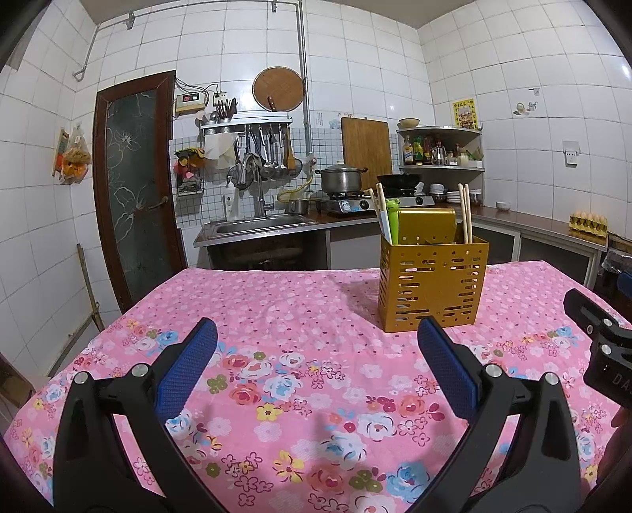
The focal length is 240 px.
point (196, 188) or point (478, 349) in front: Point (478, 349).
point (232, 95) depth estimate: 1.32 m.
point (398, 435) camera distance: 0.17 m.
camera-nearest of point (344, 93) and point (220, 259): Point (220, 259).
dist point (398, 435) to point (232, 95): 1.79 m.
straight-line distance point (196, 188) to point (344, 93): 1.29 m.
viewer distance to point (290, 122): 1.42 m.
